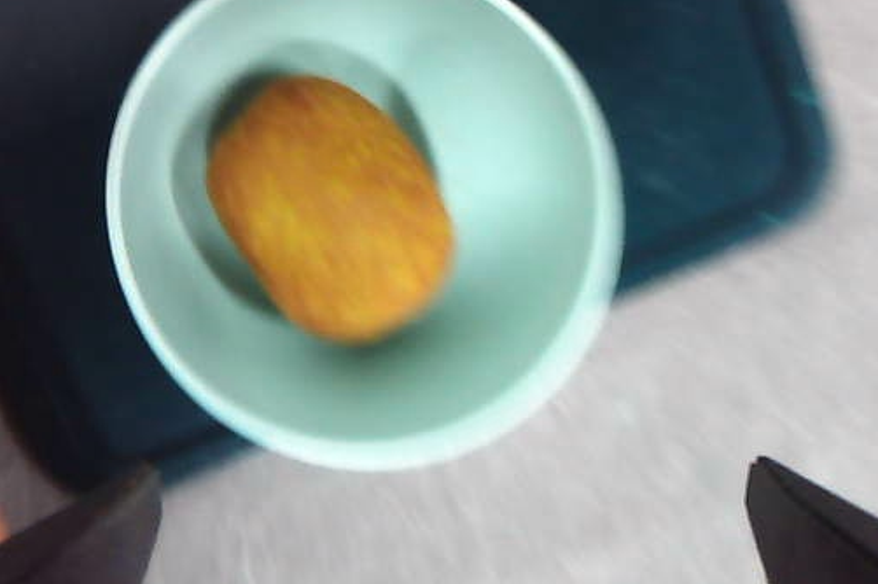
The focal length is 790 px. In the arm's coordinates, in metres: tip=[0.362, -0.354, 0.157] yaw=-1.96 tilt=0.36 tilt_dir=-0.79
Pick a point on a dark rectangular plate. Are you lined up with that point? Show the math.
Dark rectangular plate: at (21, 28)
Going straight down, the gripper lands at: (414, 395)
Offset right in the picture: about -0.107 m
Offset up in the picture: about 0.104 m
Picture right, in the arm's axes = (cos(yaw), sin(yaw)) = (cos(-1.96), sin(-1.96)) = (-0.379, -0.925)
Picture up, in the arm's axes = (-sin(yaw), cos(yaw)) = (0.925, -0.379)
Move = offset right * picture right + offset up * picture up = -0.107 * (-0.379, -0.925) + 0.104 * (0.925, -0.379) = (0.137, 0.060) m
Goal = tip + move = (0.362, -0.354) + (0.137, 0.060) = (0.499, -0.294) m
Distance to move = sqrt(0.137^2 + 0.060^2) = 0.150 m
Lined up (within 0.02 m)? 0.150 >= 0.02, so no
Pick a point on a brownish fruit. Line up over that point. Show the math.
Brownish fruit: at (326, 196)
Going straight down, the gripper lands at: (414, 395)
Offset right in the picture: about -0.023 m
Offset up in the picture: about 0.052 m
Picture right, in the arm's axes = (cos(yaw), sin(yaw)) = (cos(-1.96), sin(-1.96)) = (-0.379, -0.925)
Picture up, in the arm's axes = (-sin(yaw), cos(yaw)) = (0.925, -0.379)
Move = offset right * picture right + offset up * picture up = -0.023 * (-0.379, -0.925) + 0.052 * (0.925, -0.379) = (0.057, 0.002) m
Goal = tip + move = (0.362, -0.354) + (0.057, 0.002) = (0.419, -0.352) m
Distance to move = sqrt(0.057^2 + 0.002^2) = 0.057 m
Lined up already (within 0.02 m)? 0.057 >= 0.02, so no
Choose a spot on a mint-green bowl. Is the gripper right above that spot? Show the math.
Mint-green bowl: at (396, 25)
Going straight down, the gripper lands at: (414, 395)
Offset right in the picture: about -0.003 m
Offset up in the picture: about 0.100 m
Picture right, in the arm's axes = (cos(yaw), sin(yaw)) = (cos(-1.96), sin(-1.96)) = (-0.379, -0.925)
Picture up, in the arm's axes = (-sin(yaw), cos(yaw)) = (0.925, -0.379)
Move = offset right * picture right + offset up * picture up = -0.003 * (-0.379, -0.925) + 0.100 * (0.925, -0.379) = (0.094, -0.035) m
Goal = tip + move = (0.362, -0.354) + (0.094, -0.035) = (0.456, -0.389) m
Distance to move = sqrt(0.094^2 + (-0.035)^2) = 0.100 m
Lined up (within 0.02 m)? 0.100 >= 0.02, so no
